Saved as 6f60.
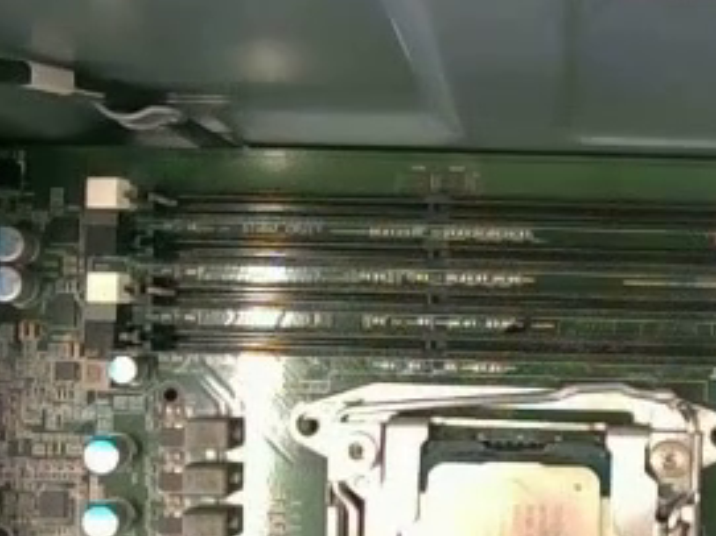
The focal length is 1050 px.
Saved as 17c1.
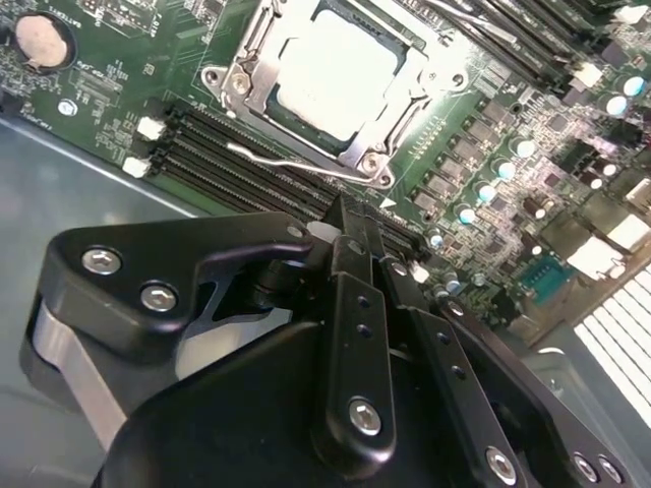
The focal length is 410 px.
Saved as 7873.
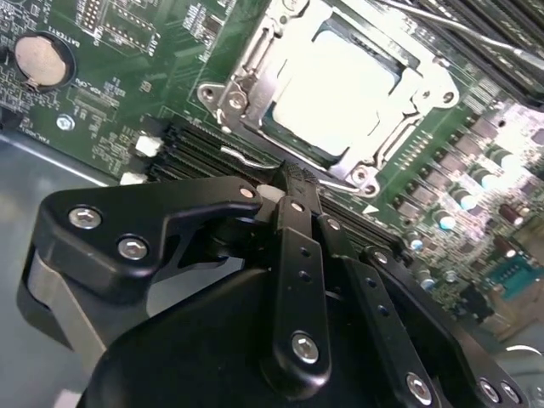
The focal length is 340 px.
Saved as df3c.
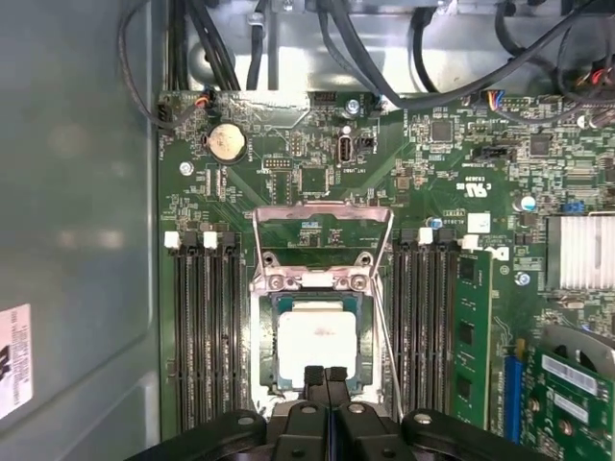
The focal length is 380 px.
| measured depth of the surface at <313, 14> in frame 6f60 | 15.9 cm. |
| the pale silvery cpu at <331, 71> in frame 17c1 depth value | 17.0 cm. |
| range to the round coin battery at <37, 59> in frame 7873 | 13.8 cm. |
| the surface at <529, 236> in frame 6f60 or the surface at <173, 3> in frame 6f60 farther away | The surface at <529, 236> in frame 6f60. |
